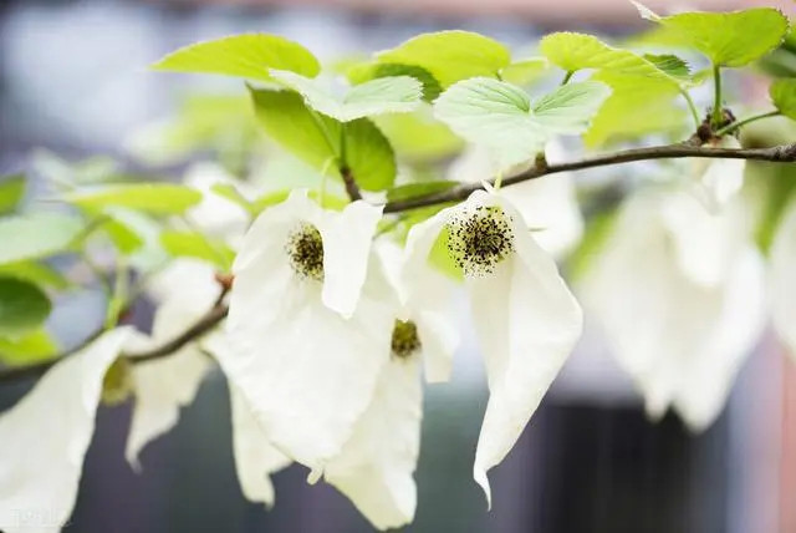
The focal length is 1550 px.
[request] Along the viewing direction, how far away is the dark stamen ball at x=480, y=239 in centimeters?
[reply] About 49.2 centimeters from the camera.
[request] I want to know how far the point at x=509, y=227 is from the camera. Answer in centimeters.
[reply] Estimated at 48.6 centimeters.
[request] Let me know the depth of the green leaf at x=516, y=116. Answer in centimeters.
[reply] Roughly 46.0 centimeters from the viewpoint.
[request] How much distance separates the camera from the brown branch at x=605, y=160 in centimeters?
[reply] Around 50.6 centimeters.
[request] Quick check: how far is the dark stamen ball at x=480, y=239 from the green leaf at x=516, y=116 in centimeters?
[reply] Approximately 4.9 centimeters.
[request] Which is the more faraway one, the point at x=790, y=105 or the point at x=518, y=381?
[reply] The more distant is the point at x=790, y=105.
